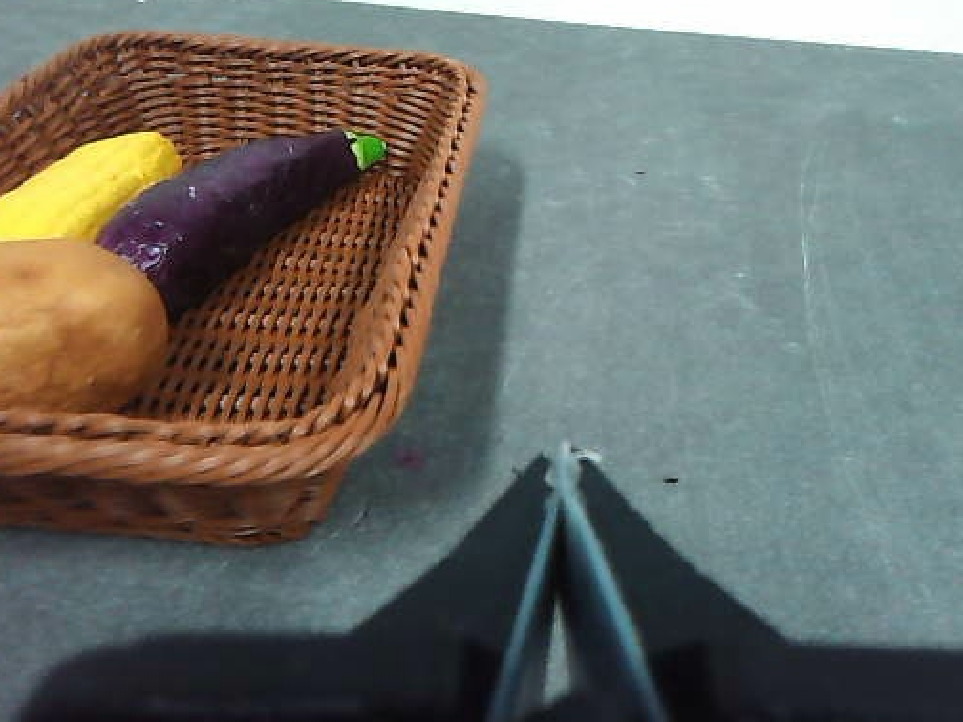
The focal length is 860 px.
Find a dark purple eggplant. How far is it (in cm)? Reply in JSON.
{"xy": [230, 207], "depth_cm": 32.9}
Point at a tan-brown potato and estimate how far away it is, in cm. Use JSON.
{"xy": [41, 323], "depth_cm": 23.9}
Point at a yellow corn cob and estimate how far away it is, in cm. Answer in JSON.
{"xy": [69, 188], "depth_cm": 31.9}
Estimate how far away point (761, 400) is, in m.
0.338
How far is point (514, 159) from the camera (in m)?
0.500
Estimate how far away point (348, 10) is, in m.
0.711
